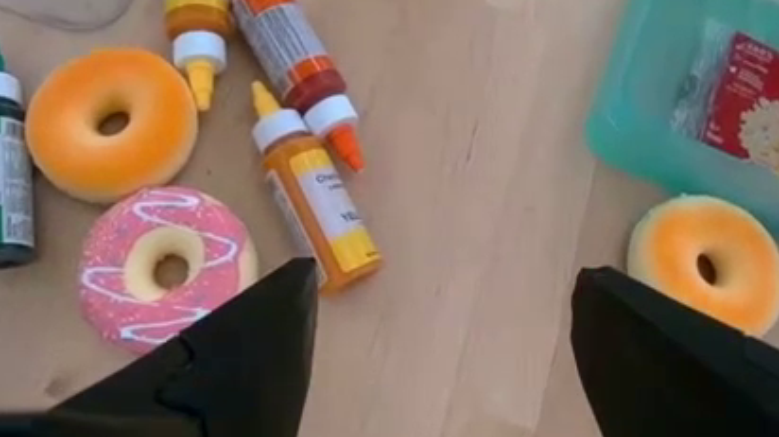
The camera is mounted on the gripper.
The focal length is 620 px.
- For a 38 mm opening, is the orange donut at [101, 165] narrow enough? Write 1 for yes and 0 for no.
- 0
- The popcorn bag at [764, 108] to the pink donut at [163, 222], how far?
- 354 mm
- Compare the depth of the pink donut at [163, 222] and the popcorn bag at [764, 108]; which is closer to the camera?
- the pink donut
